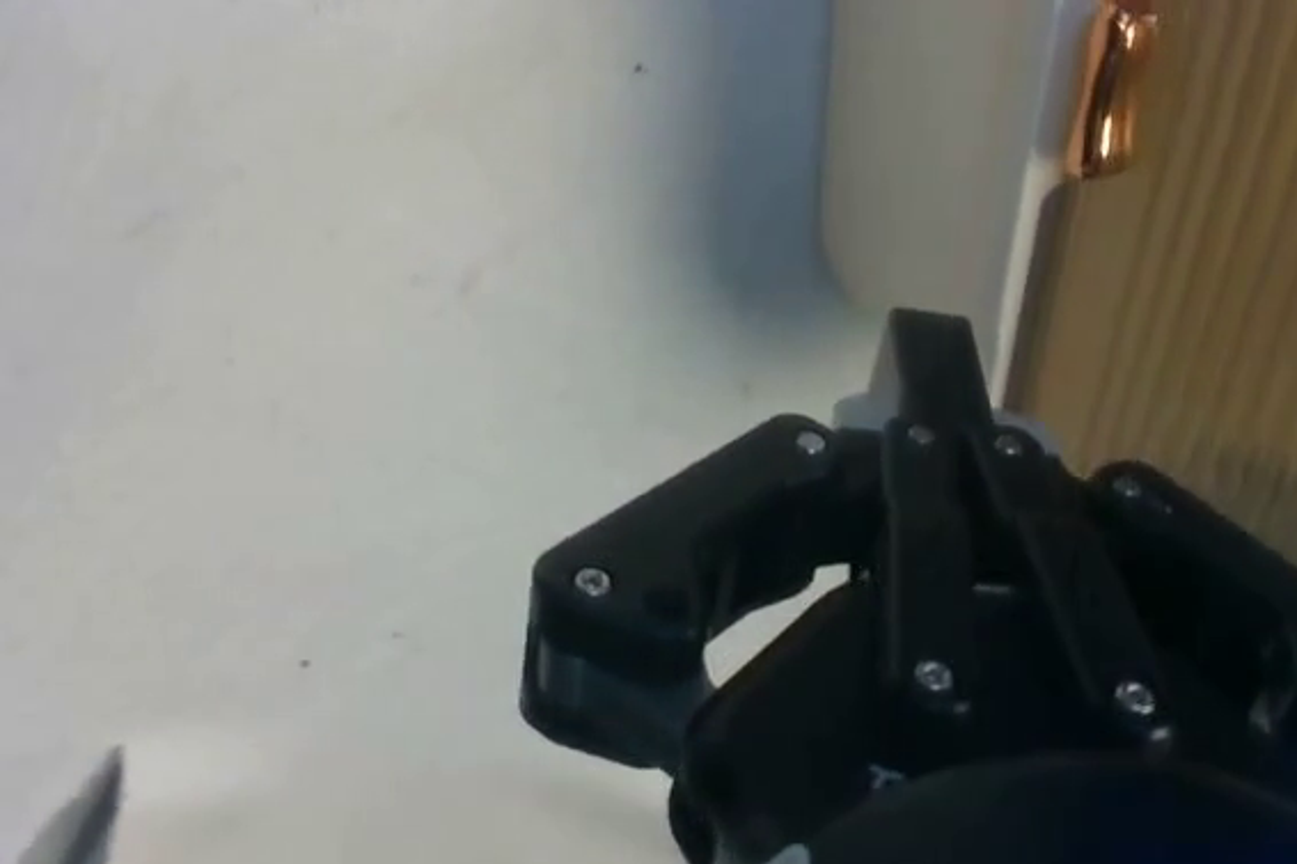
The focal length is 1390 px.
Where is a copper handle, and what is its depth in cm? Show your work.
Location: (1091, 138)
Edge pixels: (1081, 82), (1137, 93)
Size in pixels = √((1137 − 1081)² + (93 − 82)²) = 57 px
Real size ≈ 1.3 cm
Distance from the camera = focal length × real size / size in pixels = 1390 × 1.3 / 57 = 31.7 cm
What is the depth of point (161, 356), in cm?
42.8
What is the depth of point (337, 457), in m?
0.480
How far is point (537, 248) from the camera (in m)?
0.465
